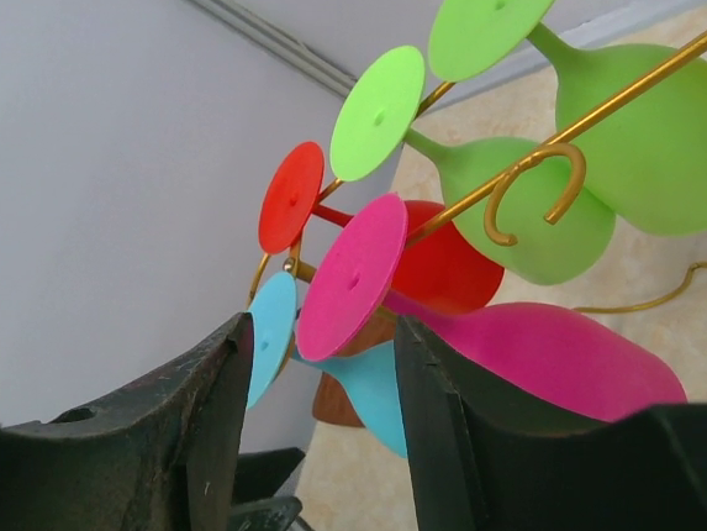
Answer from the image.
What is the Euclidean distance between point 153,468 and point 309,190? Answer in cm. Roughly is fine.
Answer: About 23 cm, straight-line.
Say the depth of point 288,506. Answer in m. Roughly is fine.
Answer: About 0.33 m from the camera.
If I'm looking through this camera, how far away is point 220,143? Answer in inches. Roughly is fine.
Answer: It's about 31 in away.
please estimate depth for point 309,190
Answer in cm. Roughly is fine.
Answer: Depth: 29 cm.
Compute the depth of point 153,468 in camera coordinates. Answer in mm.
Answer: The depth is 62 mm.
